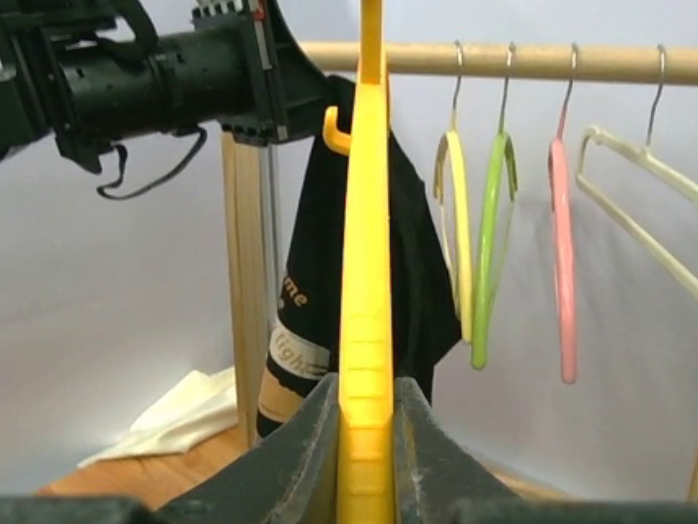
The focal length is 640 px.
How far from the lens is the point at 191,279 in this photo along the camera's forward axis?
1.070 m

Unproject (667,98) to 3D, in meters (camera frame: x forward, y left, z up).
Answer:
(0.671, -0.345, 0.176)

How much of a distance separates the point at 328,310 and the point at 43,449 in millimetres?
647

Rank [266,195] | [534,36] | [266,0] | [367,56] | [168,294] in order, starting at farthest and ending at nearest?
[266,195] > [168,294] > [534,36] > [266,0] > [367,56]

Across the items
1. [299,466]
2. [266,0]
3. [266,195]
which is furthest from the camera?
[266,195]

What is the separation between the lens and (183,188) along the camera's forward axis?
40.24 inches

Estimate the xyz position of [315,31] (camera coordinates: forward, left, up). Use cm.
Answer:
(99.6, 4.9, 34.8)

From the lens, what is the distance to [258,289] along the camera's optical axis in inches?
30.61

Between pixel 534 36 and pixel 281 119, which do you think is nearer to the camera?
pixel 281 119

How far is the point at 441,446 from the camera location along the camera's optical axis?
9.7cm

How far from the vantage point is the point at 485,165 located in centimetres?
84.0

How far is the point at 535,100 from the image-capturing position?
77.3cm

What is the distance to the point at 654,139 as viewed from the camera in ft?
2.259

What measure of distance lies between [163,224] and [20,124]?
2.141 feet

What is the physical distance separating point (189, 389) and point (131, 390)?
0.312ft

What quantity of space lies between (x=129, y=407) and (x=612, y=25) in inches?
34.60

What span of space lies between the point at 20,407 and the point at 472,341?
73.2 cm

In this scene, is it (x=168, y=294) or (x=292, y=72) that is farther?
(x=168, y=294)

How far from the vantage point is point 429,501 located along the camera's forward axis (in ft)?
0.245

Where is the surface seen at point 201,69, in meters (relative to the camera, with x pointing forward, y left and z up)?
(0.407, 0.090, 0.118)

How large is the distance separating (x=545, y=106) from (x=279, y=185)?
1.656 ft

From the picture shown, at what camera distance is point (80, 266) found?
926 mm
